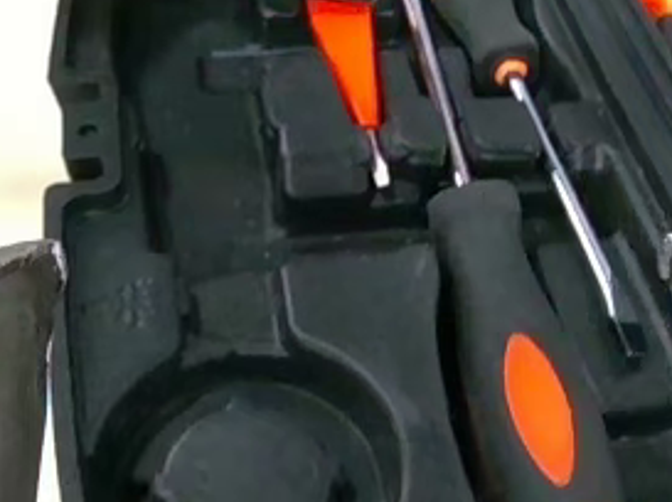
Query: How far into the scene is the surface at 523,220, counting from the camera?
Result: 234 mm, roughly.
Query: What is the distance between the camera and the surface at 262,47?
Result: Maybe 278 mm.
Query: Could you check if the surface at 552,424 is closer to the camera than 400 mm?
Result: yes
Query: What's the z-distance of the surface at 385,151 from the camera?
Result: The camera is 237 mm from the surface at 385,151.
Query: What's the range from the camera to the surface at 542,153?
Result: Around 242 mm.
